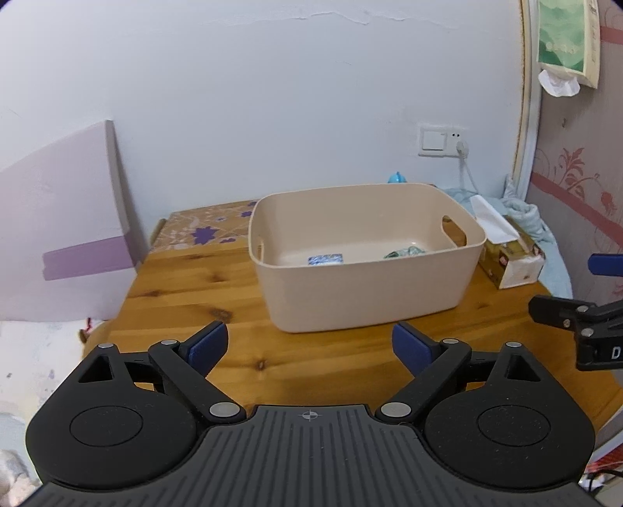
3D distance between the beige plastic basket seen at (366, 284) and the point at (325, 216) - 201 mm
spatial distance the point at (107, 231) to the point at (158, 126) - 293 mm
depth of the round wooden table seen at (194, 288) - 451 mm
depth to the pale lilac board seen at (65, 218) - 565 mm
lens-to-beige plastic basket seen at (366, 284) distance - 303 mm
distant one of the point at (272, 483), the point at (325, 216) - the point at (325, 216)
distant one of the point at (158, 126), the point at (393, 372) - the point at (158, 126)
